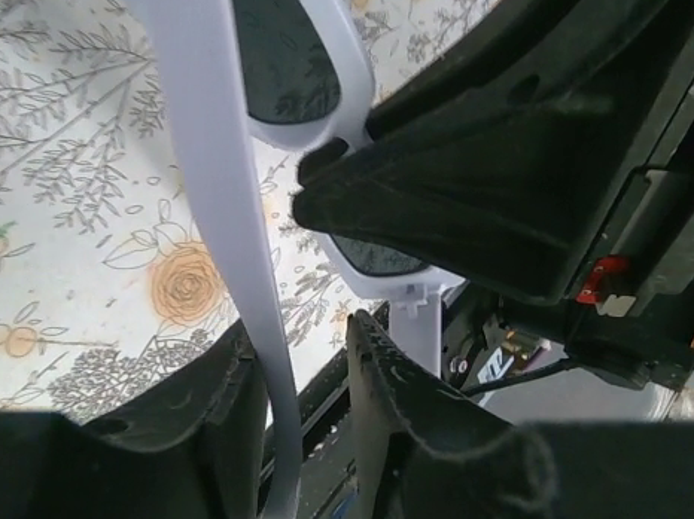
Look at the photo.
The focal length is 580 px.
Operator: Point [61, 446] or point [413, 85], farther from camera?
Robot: point [413, 85]
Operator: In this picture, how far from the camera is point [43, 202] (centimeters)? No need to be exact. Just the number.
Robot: 22
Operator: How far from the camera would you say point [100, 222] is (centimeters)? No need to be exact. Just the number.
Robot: 24
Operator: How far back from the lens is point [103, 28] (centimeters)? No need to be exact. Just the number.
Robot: 22
